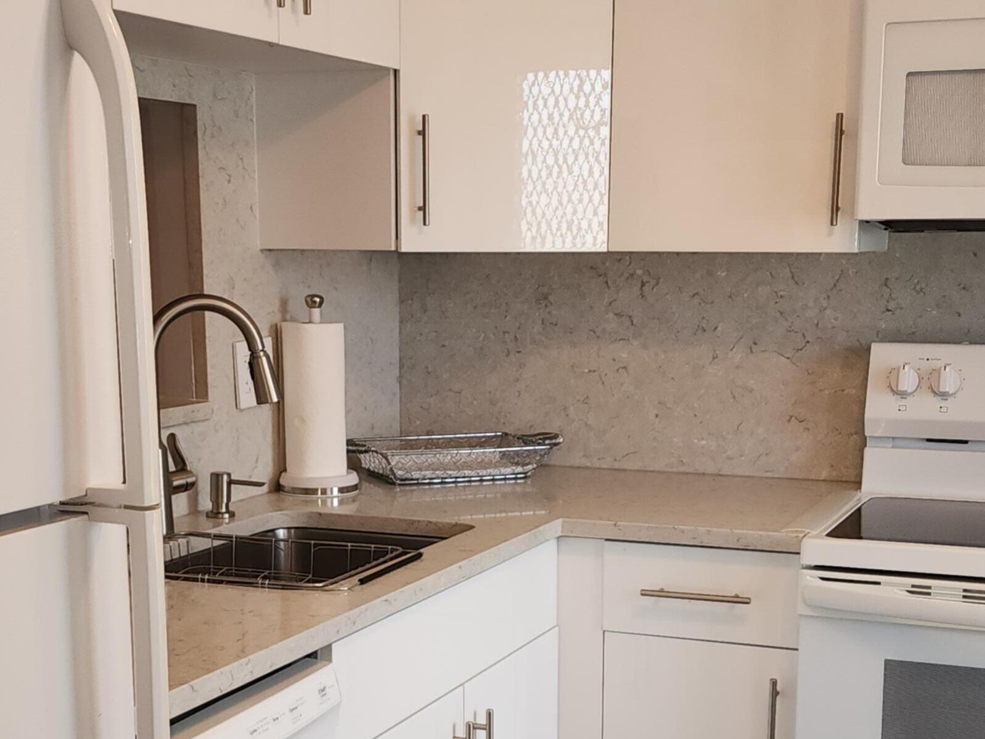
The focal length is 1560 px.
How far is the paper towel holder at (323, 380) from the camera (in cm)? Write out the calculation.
Endpoints: (315, 293), (317, 490)
Real size ≈ 35.3 cm
Size in pixels = √((317 − 315)² + (490 − 293)²) = 197 px
Depth = focal length × real size ÷ size in pixels = 1560 × 35.3 ÷ 197 = 279.5 cm
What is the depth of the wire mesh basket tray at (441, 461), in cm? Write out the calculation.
Endpoints: (349, 456), (558, 445)
Real size ≈ 39.3 cm
Size in pixels = √((558 − 349)² + (456 − 445)²) = 209 px
Depth = focal length × real size ÷ size in pixels = 1560 × 39.3 ÷ 209 = 293.3 cm
